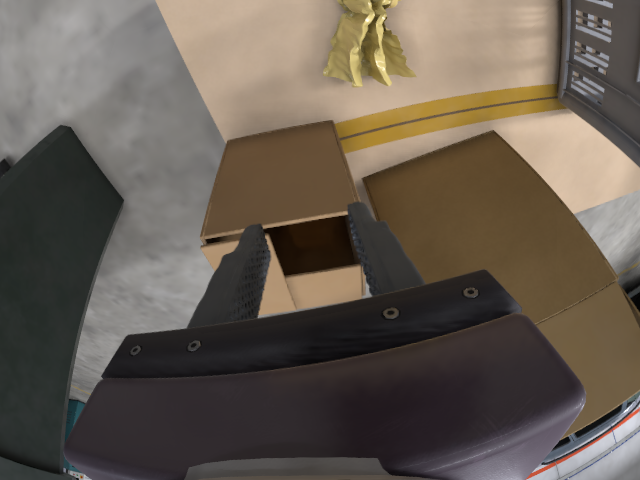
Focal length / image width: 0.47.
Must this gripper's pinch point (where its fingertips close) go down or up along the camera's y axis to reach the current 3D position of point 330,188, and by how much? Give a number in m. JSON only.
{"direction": "up", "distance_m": 0.042}

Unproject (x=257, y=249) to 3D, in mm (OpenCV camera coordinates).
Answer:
(-34, 5, 161)

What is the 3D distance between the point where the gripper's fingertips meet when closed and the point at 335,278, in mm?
133

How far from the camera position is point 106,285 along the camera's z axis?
131.0 centimetres

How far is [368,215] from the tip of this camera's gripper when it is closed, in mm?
45

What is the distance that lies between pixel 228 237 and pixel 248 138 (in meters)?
0.139

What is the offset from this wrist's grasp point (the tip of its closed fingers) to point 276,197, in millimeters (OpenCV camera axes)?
(-33, -34, 89)

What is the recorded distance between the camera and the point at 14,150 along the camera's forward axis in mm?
692

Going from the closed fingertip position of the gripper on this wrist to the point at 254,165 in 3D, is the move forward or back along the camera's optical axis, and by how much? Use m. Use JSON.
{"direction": "forward", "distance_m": 0.135}

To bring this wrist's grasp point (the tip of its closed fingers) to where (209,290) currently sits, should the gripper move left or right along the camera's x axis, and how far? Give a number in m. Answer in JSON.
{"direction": "left", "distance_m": 0.038}

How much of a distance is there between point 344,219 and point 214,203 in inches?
8.04

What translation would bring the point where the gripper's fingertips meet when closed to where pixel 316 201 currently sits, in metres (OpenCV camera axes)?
(0.004, -0.028, 0.078)

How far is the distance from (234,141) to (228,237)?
137 millimetres

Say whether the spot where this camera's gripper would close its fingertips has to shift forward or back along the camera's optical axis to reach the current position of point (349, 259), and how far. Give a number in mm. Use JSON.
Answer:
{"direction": "forward", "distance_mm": 196}

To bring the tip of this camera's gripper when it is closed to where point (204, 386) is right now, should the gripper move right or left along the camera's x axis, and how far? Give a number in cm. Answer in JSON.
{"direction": "left", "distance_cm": 1.7}

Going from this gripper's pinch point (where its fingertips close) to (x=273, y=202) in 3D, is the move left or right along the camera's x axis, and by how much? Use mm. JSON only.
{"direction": "left", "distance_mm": 35}

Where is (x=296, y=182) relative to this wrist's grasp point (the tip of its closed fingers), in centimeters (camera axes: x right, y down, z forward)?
(-1.5, -5.0, 10.1)

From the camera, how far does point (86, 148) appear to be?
0.780 metres

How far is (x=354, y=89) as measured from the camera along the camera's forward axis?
1.137 ft

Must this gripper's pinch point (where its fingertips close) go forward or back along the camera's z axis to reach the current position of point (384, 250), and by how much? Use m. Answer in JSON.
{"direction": "back", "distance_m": 0.069}
